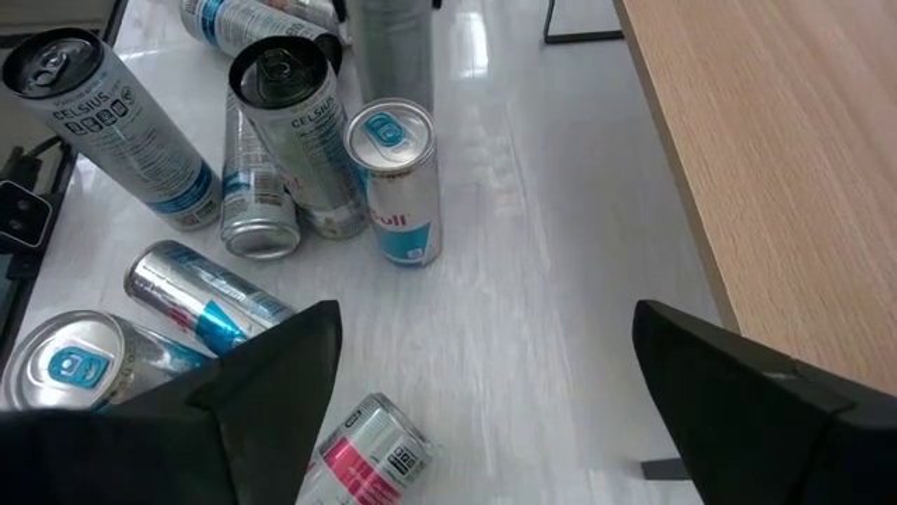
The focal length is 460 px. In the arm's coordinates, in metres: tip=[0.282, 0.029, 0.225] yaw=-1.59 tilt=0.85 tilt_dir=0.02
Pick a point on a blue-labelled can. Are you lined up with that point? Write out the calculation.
Blue-labelled can: pixel (178, 282)
Going straight down, the gripper lands at: (480, 435)
Gap right in the picture ≈ -0.203 m
Gap up in the picture ≈ 0.091 m
Picture right, in the arm's axes = (cos(yaw), sin(yaw)) = (cos(-1.59), sin(-1.59)) = (-0.019, -1.000)
Picture up, in the arm's axes = (-sin(yaw), cos(yaw)) = (1.000, -0.019)
Move = gap right × picture right + gap up × picture up = -0.203 × (-0.019, -1.000) + 0.091 × (1.000, -0.019) = (0.095, 0.201) m
Goal = tip + move = (0.282, 0.029) + (0.095, 0.201) = (0.377, 0.230) m
Distance to move = √(0.095² + 0.201²) = 0.222 m
Lined up (within 0.02 m)? 0.222 ≥ 0.02, so no
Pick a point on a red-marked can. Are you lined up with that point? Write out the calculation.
Red-marked can: pixel (372, 458)
Going straight down, the gripper lands at: (480, 435)
Gap right in the picture ≈ -0.061 m
Gap up in the picture ≈ -0.018 m
Picture right, in the arm's axes = (cos(yaw), sin(yaw)) = (cos(-1.59), sin(-1.59)) = (-0.019, -1.000)
Picture up, in the arm's axes = (-sin(yaw), cos(yaw)) = (1.000, -0.019)
Move = gap right × picture right + gap up × picture up = -0.061 × (-0.019, -1.000) + (-0.018) × (1.000, -0.019) = (-0.017, 0.061) m
Goal = tip + move = (0.282, 0.029) + (-0.017, 0.061) = (0.265, 0.090) m
Distance to move = √((-0.017)² + 0.061²) = 0.063 m
Lined up (within 0.02 m)? 0.063 ≥ 0.02, so no
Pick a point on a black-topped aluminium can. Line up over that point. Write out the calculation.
Black-topped aluminium can: pixel (73, 83)
Going straight down, the gripper lands at: (480, 435)
Gap right in the picture ≈ -0.219 m
Gap up in the picture ≈ 0.163 m
Picture right, in the arm's axes = (cos(yaw), sin(yaw)) = (cos(-1.59), sin(-1.59)) = (-0.019, -1.000)
Picture up, in the arm's axes = (-sin(yaw), cos(yaw)) = (1.000, -0.019)
Move = gap right × picture right + gap up × picture up = -0.219 × (-0.019, -1.000) + 0.163 × (1.000, -0.019) = (0.167, 0.216) m
Goal = tip + move = (0.282, 0.029) + (0.167, 0.216) = (0.449, 0.245) m
Distance to move = √(0.167² + 0.216²) = 0.273 m
Lined up already (within 0.02 m)? 0.273 ≥ 0.02, so no
